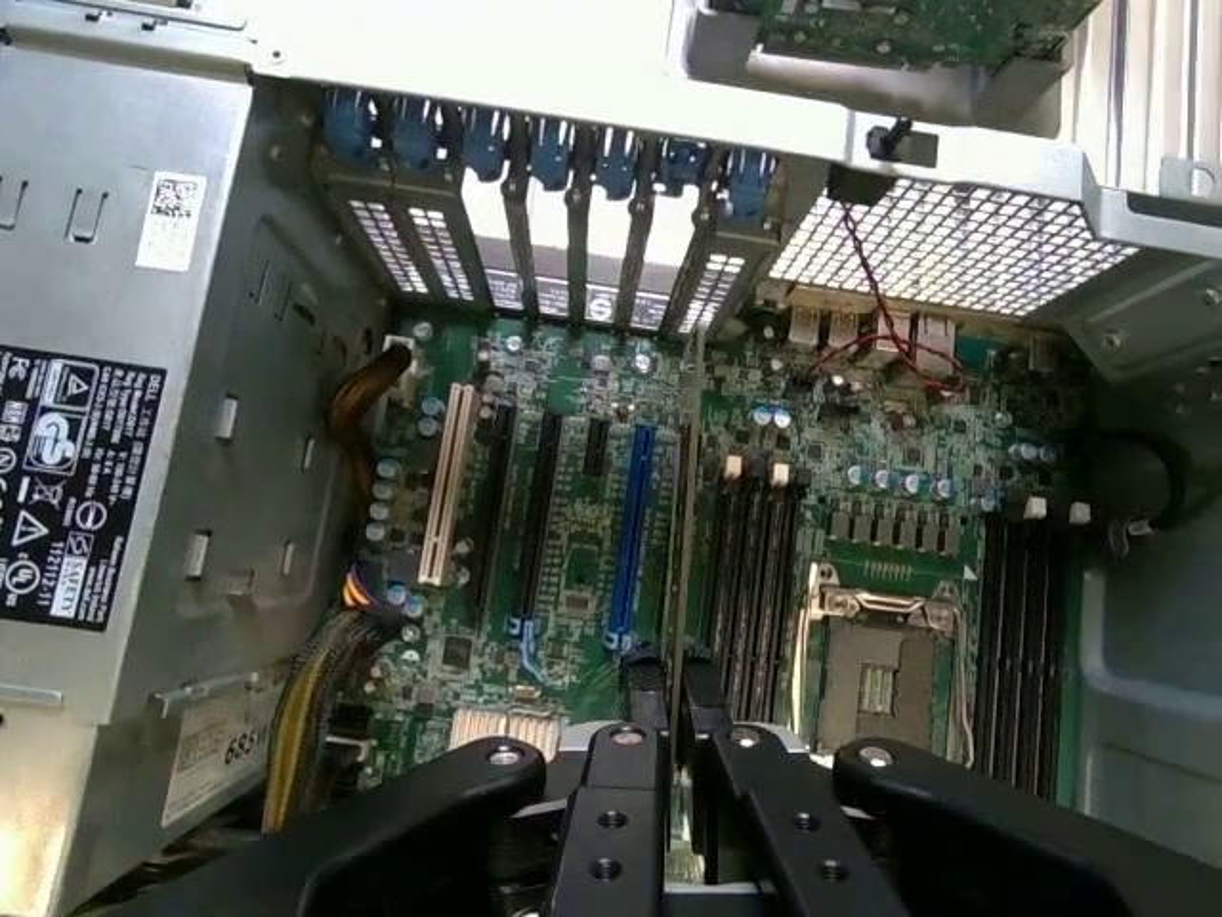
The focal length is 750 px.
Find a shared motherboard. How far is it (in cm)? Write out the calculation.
Pixel: (527, 535)
Opposite edges: (359, 546), (985, 543)
Span in the image = √((985 − 359)² + (546 − 543)²) = 626 px
True span ≈ 27.8 cm
Distance from the camera = focal length × true span ÷ span in the image = 750 × 27.8 ÷ 626 = 33.3 cm
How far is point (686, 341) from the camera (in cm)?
34.4
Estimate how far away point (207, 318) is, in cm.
18.9
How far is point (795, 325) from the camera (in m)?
0.332
